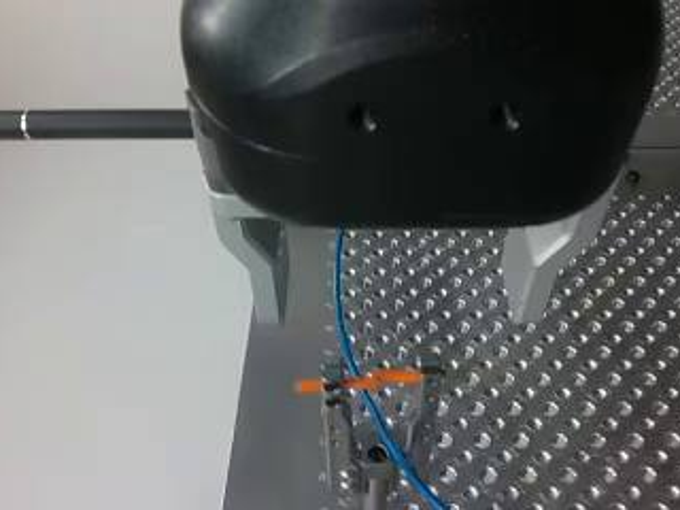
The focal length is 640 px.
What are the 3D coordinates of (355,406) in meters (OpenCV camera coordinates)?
(0.009, 0.085, 0.356)

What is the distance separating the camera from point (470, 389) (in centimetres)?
36.1

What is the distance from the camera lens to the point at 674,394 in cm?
35.9

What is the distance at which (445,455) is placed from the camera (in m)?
0.331

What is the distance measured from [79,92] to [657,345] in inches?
72.97

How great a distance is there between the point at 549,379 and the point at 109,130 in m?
0.489

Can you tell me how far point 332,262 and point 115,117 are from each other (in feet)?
1.093

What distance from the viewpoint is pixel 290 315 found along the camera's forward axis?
407mm

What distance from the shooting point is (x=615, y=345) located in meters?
0.384

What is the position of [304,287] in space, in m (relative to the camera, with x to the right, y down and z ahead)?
(-0.023, 0.022, 0.425)

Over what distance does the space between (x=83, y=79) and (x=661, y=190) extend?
1.736 metres

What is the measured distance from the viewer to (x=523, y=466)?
327mm

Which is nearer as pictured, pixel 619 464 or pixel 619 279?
pixel 619 464

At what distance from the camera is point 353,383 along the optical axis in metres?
0.172

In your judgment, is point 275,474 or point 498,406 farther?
point 498,406

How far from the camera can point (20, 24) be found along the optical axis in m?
1.781

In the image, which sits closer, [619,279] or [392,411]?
[392,411]

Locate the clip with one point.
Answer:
[362, 381]
